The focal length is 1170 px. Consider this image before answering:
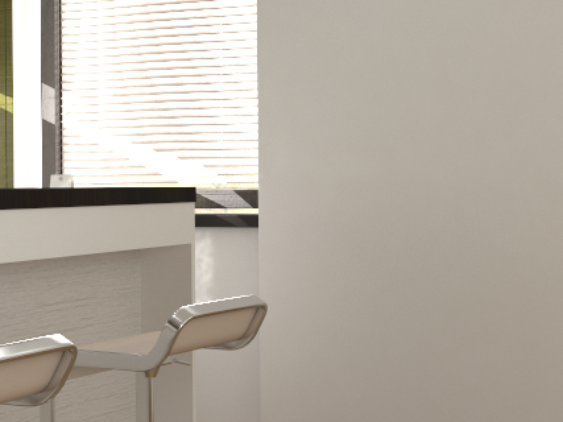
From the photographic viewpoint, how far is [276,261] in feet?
14.8

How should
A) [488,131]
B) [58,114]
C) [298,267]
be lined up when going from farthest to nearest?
[58,114] → [298,267] → [488,131]

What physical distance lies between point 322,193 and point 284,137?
264mm

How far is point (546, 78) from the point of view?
4.04m

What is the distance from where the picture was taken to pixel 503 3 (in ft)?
13.4

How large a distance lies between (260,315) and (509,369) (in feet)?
4.57

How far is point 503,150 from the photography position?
162 inches

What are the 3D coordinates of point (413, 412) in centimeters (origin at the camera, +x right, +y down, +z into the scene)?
(48, 73, 428)

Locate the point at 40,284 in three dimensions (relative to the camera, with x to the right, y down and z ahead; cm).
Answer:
(-74, 22, 361)

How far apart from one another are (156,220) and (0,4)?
183 centimetres

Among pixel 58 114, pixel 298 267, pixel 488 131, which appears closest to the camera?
pixel 488 131

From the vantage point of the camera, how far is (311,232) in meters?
4.44

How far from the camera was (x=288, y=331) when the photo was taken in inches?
177

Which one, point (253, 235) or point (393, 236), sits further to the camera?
point (253, 235)

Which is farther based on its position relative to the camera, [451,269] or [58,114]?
[58,114]

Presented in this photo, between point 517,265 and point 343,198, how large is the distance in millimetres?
700

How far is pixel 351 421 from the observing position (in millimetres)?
4388

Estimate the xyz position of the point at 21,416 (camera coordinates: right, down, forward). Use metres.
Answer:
(-0.78, 0.61, 3.53)

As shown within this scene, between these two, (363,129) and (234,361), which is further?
(234,361)

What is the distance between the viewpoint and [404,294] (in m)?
4.29

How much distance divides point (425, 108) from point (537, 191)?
20.0 inches

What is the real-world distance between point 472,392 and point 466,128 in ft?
3.10

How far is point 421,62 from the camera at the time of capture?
4232 millimetres
